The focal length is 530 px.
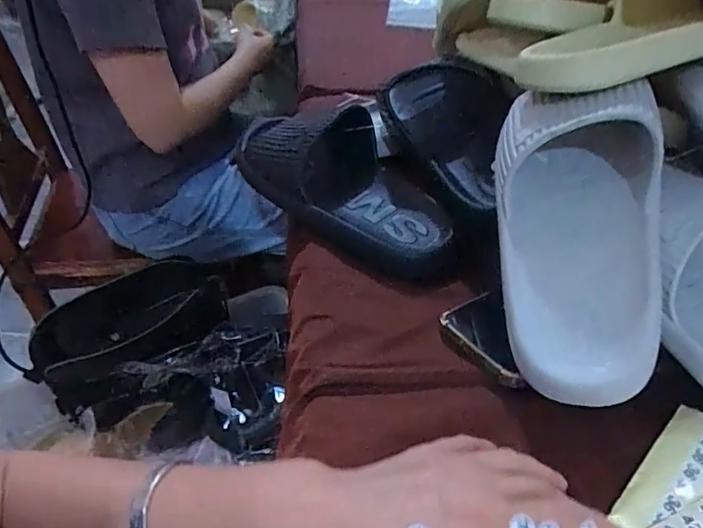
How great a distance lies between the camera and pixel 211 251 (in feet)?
3.00

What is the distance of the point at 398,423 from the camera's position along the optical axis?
0.34 metres

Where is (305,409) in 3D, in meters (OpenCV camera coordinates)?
(-0.029, 0.091, 0.336)

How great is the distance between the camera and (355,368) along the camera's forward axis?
356mm

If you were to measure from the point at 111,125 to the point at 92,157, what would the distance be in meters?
0.12

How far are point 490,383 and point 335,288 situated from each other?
5.48 inches

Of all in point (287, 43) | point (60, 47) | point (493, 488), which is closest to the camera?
point (493, 488)

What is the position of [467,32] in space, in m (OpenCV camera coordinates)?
(0.130, -0.260, 0.601)

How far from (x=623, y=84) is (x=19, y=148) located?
1036 mm

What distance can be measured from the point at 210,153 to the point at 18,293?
1.446ft

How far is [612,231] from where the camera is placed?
1.150 feet

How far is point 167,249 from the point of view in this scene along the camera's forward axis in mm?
919

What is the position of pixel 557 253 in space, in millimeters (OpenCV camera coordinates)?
(135, -7, 350)

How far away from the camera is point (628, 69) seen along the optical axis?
369 mm

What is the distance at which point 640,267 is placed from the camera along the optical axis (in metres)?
0.33

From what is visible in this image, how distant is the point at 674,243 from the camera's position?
1.143 feet

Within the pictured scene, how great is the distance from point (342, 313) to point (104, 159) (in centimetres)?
61.7

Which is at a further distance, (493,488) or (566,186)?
(566,186)

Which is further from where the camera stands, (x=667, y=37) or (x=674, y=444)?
(x=667, y=37)

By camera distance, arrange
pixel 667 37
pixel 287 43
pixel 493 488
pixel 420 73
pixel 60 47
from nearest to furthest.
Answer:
pixel 493 488 → pixel 667 37 → pixel 420 73 → pixel 60 47 → pixel 287 43

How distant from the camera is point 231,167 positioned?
0.92m

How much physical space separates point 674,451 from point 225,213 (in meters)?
0.75

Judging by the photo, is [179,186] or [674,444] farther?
[179,186]
